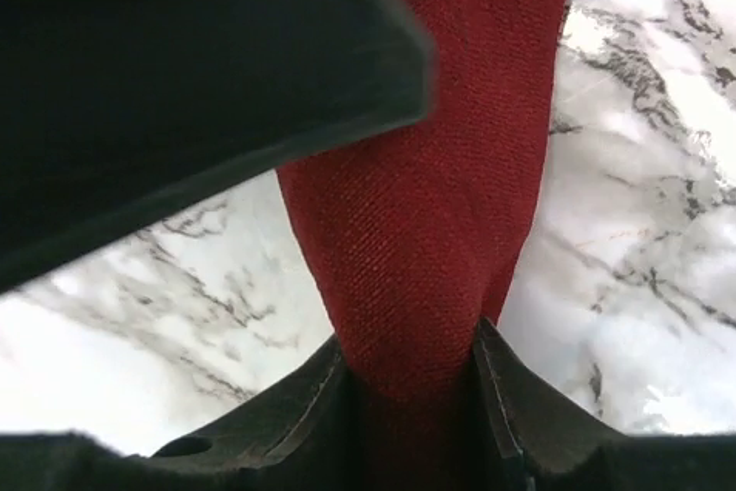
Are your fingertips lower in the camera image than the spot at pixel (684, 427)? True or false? False
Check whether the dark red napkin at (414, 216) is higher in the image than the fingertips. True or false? True
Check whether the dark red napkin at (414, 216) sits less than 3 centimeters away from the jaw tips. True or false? False
